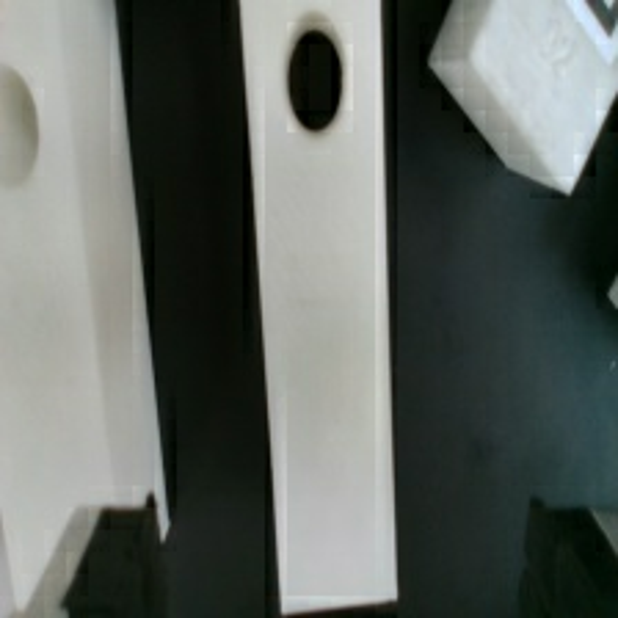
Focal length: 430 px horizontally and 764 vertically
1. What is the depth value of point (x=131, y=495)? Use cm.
From the lens, point (x=131, y=495) is about 12.0 cm away.
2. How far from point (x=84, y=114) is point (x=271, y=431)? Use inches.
From point (x=271, y=431) to point (x=84, y=114) it is 2.4 in.
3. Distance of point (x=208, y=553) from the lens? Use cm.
From the viewpoint of this photo, point (x=208, y=553) is 14.6 cm away.
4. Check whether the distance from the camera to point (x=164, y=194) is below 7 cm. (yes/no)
no
